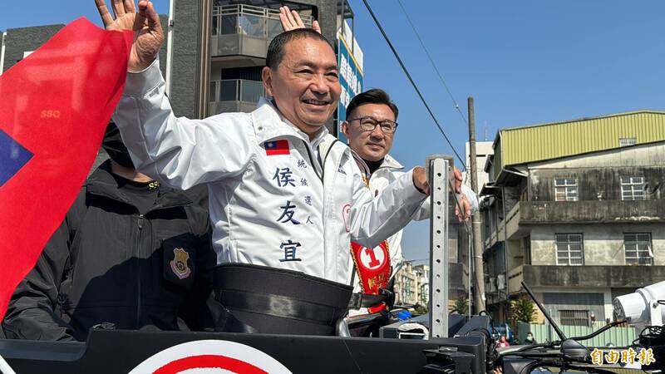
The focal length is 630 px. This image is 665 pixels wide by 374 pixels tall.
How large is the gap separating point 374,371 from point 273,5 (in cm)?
2223

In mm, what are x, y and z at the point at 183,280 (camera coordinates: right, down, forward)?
(-620, 389, 2604)

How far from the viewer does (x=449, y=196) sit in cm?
165

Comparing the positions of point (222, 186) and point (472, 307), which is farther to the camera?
point (472, 307)

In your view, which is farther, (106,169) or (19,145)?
(106,169)

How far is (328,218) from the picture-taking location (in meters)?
2.06

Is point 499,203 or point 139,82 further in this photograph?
point 499,203

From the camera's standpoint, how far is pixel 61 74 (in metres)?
1.73

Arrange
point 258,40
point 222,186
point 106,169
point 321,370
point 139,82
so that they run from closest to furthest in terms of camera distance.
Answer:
point 321,370, point 139,82, point 222,186, point 106,169, point 258,40

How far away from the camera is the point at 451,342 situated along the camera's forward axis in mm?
1422

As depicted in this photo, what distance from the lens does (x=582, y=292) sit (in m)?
32.8

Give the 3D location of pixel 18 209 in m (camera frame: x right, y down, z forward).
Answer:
(-0.82, 0.06, 1.63)

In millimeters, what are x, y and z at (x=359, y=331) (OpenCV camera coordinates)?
(94, 503, 2184)

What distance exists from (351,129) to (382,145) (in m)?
0.21

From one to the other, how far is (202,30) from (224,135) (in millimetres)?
7052

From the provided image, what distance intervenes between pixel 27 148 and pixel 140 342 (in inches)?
24.4

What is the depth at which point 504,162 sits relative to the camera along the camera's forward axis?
125 feet

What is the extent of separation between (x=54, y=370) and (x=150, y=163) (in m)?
0.59

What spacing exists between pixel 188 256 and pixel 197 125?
916 millimetres

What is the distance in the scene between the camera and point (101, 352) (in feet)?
4.98

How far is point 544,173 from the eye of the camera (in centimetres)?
3456

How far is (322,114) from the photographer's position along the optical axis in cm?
218

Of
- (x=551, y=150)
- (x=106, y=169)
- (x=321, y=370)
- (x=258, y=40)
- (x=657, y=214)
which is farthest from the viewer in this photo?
(x=551, y=150)
